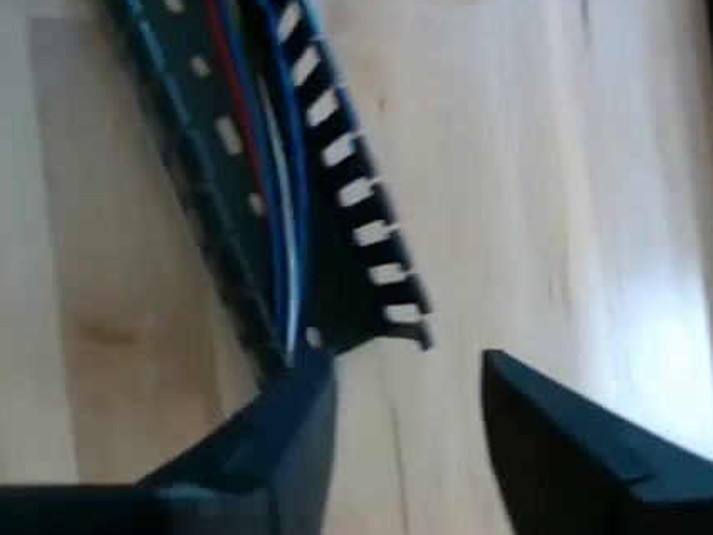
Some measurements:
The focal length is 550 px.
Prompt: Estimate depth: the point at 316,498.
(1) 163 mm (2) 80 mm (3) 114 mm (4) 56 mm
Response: 2

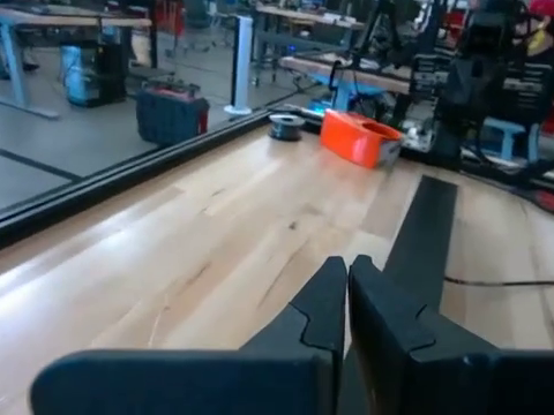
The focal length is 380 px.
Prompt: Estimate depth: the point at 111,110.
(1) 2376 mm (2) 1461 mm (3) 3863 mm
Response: 3

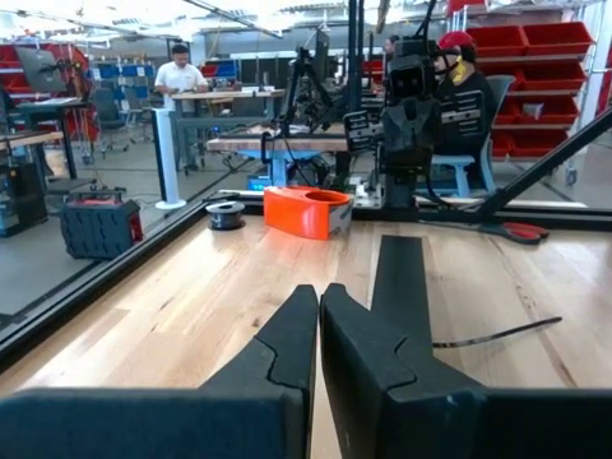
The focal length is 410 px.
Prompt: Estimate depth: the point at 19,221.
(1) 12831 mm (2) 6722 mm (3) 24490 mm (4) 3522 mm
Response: 4

